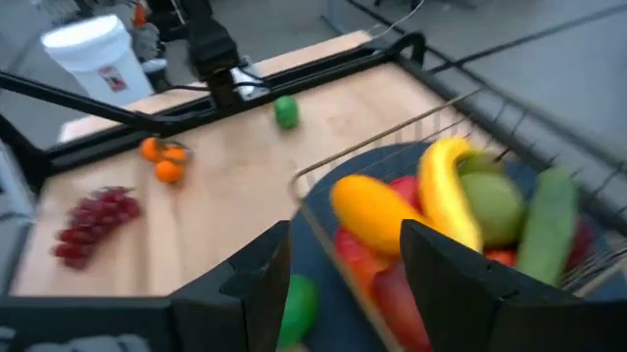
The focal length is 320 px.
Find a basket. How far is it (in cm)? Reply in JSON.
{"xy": [384, 156], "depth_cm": 49.6}
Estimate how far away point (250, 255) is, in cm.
7.6
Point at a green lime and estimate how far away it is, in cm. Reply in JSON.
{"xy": [286, 106], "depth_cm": 55.4}
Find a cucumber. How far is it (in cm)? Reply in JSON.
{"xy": [550, 230], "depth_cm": 26.4}
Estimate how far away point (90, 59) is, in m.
1.85
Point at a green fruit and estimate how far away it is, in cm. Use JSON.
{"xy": [495, 199], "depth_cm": 29.5}
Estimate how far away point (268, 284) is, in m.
0.07
